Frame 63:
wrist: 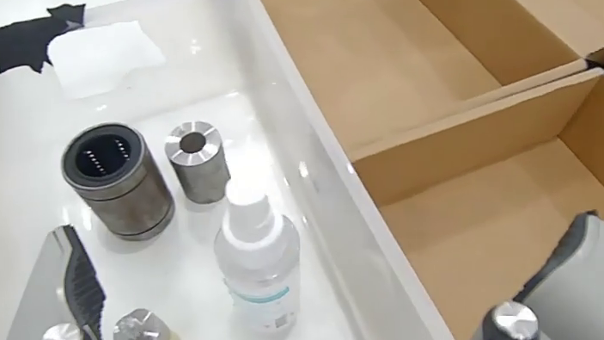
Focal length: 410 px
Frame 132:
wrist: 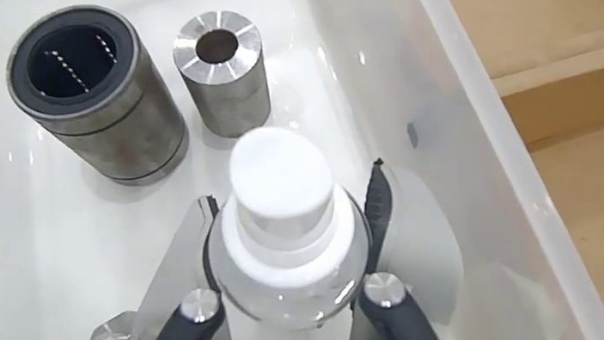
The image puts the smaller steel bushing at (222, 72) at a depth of 172 millimeters.
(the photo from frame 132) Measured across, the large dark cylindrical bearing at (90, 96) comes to 50 millimeters.
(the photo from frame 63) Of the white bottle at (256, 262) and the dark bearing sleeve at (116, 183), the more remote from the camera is the dark bearing sleeve.
